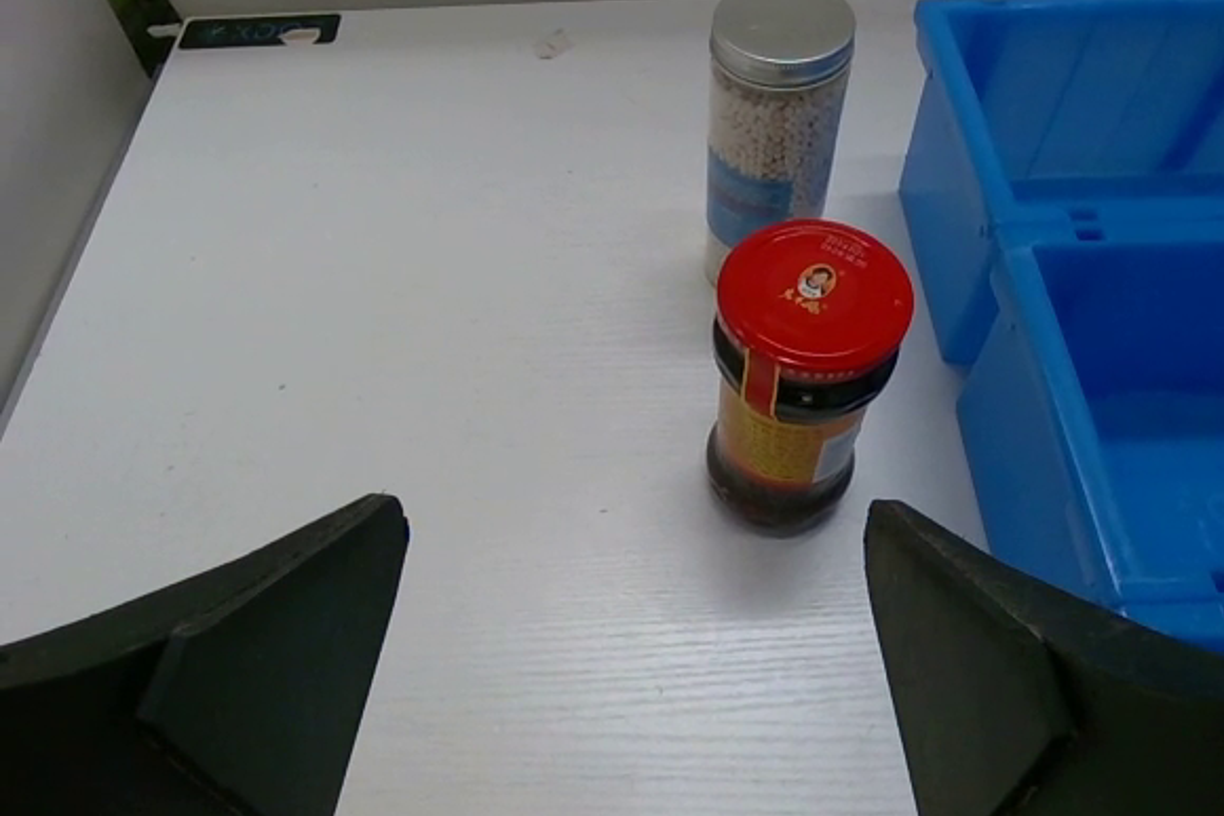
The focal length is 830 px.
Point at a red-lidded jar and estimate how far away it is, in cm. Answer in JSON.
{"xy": [813, 294], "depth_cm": 27.6}
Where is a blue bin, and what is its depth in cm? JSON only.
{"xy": [1085, 119], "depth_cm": 44.9}
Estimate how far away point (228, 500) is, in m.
0.392
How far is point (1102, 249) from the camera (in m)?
0.318
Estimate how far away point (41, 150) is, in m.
0.512
